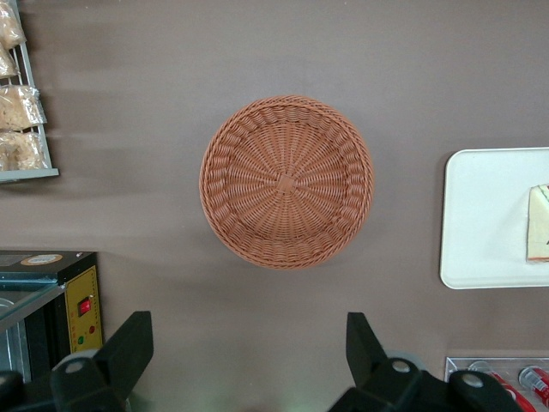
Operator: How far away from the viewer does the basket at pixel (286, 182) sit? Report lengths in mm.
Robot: 603 millimeters, roughly.
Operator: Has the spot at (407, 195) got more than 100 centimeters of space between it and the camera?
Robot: no
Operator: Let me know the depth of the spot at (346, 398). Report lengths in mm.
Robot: It's roughly 84 millimeters from the lens.
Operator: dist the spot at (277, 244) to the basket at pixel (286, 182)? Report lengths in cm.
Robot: Straight line: 11.5 centimeters.
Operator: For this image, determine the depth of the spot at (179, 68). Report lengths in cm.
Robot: It's 58.4 centimeters away.
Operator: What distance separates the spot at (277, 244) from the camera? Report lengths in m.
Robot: 0.615 meters from the camera.
